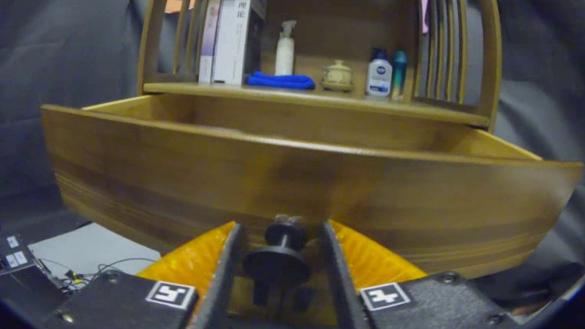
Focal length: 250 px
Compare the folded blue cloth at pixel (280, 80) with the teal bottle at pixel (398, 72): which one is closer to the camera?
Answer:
The folded blue cloth.
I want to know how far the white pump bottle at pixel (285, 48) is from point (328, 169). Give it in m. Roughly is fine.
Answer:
0.53m.
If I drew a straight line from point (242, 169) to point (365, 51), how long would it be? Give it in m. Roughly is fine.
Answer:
0.59m.
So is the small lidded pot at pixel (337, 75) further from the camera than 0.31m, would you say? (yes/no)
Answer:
Yes.
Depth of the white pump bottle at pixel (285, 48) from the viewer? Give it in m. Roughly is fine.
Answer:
0.55m.
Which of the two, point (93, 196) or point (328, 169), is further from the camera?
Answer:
Point (93, 196).
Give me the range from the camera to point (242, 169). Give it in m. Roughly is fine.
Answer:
0.14m.
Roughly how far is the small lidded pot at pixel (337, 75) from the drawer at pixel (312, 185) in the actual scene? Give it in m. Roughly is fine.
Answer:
0.47m.
